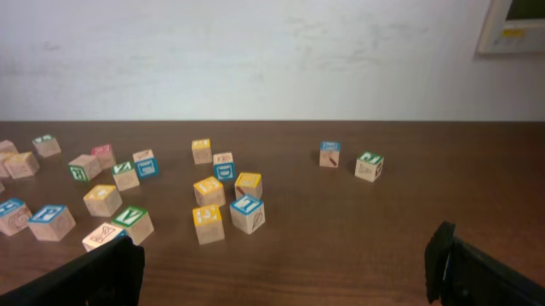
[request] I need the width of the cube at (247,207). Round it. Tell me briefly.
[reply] 4 centimetres, roughly.
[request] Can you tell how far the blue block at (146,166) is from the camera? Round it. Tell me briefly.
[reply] Around 44 centimetres.
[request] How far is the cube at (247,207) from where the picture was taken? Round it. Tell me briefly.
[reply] It's about 33 centimetres away.
